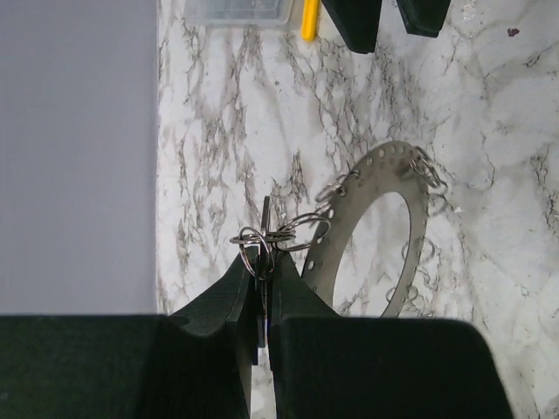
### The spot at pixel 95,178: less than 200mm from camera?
No.

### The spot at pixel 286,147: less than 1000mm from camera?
Yes.

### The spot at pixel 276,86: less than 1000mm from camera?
Yes.

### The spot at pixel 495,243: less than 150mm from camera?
No.

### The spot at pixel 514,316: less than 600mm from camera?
Yes.

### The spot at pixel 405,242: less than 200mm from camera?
No.

